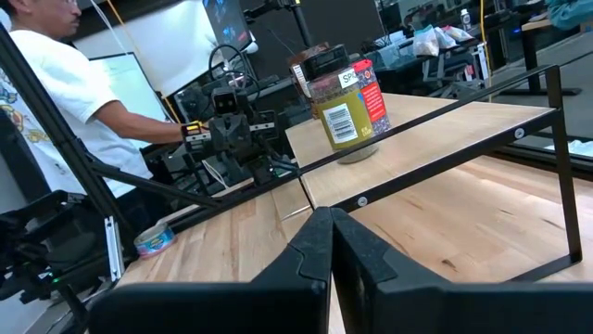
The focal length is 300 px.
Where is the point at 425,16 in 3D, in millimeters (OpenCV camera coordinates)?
(953, -1176, 2297)

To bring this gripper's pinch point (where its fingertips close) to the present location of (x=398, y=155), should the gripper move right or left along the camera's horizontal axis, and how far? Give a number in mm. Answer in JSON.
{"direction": "right", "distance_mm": 73}

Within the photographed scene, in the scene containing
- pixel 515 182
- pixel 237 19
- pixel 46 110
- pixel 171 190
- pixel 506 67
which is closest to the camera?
pixel 515 182

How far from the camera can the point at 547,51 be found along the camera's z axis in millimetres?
2814

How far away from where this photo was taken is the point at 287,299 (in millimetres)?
34

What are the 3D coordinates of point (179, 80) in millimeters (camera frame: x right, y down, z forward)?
(-790, -568, 1918)

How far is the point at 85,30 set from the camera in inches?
70.47

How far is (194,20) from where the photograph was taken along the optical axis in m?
1.819

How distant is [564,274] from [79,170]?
2.627 feet

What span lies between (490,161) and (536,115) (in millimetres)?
274

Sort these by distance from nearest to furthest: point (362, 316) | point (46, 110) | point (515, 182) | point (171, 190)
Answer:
point (362, 316)
point (515, 182)
point (46, 110)
point (171, 190)

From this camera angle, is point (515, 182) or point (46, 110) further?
point (46, 110)

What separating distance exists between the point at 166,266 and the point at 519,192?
61.1 cm

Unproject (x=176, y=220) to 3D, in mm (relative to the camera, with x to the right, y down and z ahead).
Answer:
(-330, 135, 784)

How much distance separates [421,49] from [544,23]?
954mm

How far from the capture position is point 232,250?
54.4cm

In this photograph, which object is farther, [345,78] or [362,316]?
[345,78]

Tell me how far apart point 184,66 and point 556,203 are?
199.4 cm

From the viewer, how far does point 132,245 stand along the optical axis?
0.702 metres

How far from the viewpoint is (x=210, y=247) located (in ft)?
1.955

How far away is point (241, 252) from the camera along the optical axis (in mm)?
528

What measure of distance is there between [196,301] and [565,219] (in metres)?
0.324

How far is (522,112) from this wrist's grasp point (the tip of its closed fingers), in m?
0.226

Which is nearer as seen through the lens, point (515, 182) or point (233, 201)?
point (515, 182)

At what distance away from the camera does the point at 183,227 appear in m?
0.746

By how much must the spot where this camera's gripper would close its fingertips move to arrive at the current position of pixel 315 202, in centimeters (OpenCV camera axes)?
(0.0, 0.9, 13.1)

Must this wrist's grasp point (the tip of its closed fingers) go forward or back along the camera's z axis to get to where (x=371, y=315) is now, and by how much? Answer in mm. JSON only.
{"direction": "back", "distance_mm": 47}
